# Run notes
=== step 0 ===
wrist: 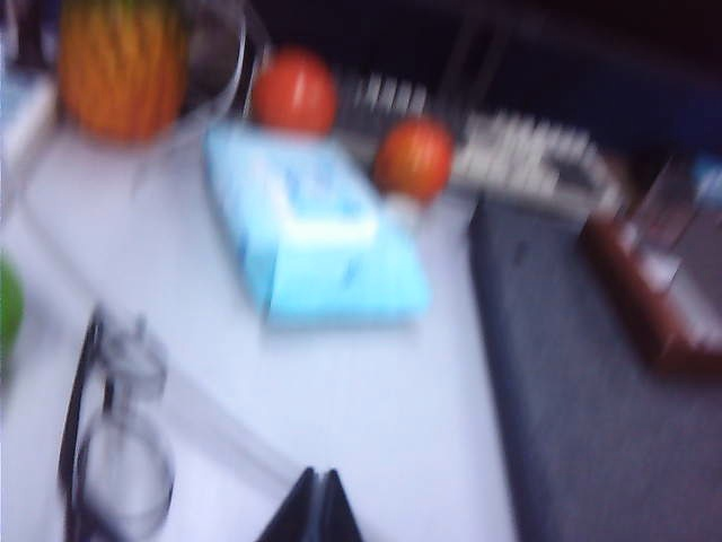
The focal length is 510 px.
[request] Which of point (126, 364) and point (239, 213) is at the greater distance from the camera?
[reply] Point (239, 213)
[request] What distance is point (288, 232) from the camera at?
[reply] 34.6 centimeters
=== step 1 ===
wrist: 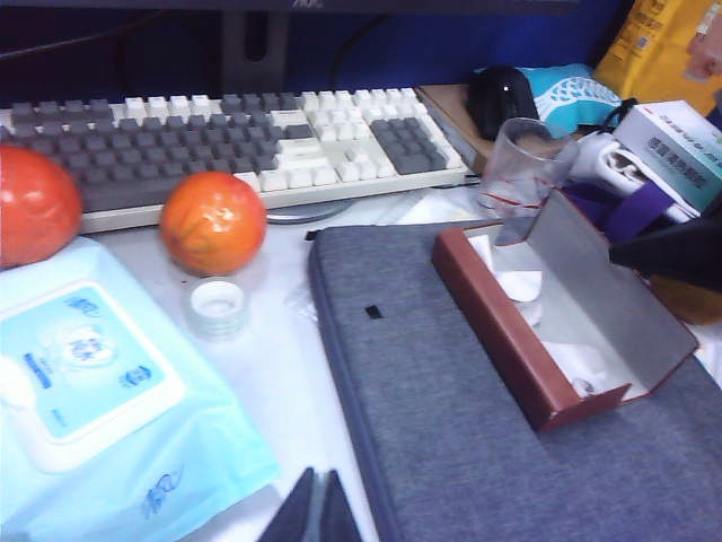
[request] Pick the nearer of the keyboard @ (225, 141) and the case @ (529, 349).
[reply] The case
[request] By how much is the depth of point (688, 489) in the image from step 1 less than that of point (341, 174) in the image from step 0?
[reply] 12.2 centimeters
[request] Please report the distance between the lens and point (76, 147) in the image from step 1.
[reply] 41.0 centimeters
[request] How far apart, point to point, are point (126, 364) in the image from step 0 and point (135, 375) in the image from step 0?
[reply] 0.9 centimeters
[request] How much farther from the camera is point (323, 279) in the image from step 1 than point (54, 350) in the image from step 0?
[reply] 11.4 centimeters
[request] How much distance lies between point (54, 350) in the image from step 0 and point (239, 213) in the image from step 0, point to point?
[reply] 14.1 centimeters
